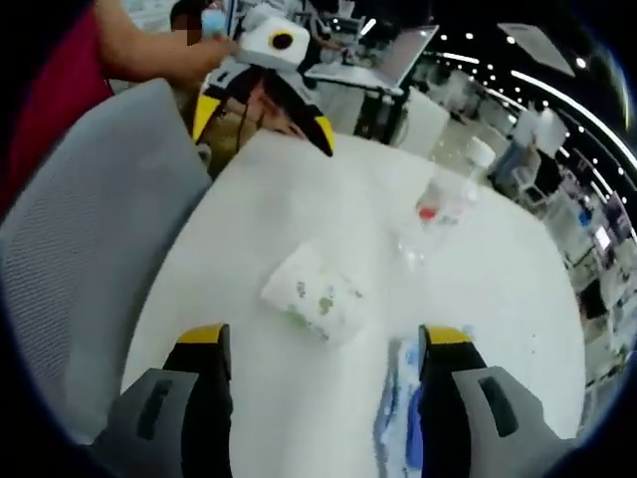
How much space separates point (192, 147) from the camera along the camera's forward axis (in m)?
0.25

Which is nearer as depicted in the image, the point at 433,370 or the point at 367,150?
the point at 433,370

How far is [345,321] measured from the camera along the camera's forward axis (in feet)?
0.51

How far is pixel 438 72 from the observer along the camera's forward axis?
3199 mm

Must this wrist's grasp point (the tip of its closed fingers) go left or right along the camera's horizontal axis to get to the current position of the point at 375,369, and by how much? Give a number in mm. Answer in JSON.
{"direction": "right", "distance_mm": 41}

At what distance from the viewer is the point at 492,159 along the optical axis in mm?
151

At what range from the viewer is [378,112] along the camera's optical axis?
1497mm

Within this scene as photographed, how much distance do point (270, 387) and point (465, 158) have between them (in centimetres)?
28.6

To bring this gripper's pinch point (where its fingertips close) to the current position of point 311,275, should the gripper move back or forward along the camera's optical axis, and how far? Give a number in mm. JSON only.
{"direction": "forward", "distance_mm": 30}

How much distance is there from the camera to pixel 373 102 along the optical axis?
4.726ft

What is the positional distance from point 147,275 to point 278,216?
0.630 ft

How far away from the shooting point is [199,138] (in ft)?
0.48

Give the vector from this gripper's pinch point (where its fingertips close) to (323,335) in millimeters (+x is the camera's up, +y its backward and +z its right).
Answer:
(-26, -30, -10)

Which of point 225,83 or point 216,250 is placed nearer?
point 225,83

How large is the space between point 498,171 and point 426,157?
1882 mm

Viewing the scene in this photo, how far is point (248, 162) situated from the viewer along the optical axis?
0.34 metres

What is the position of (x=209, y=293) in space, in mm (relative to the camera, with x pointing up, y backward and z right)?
(-60, -190, -117)

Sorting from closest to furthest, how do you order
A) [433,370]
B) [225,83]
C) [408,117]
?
1. [433,370]
2. [225,83]
3. [408,117]

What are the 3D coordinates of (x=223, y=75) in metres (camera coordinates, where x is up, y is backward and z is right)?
(0.168, -0.155, -0.104)

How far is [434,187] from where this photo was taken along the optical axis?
0.20 metres

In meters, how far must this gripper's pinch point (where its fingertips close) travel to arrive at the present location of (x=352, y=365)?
0.09

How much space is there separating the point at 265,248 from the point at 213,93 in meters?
0.18

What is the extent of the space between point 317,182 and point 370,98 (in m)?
1.55

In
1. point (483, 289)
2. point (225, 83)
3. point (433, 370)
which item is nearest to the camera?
point (433, 370)

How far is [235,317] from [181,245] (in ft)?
0.38

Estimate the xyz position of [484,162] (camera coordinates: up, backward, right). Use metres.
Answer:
(0.072, -0.155, 0.161)

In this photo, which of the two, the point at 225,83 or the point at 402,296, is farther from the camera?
the point at 402,296
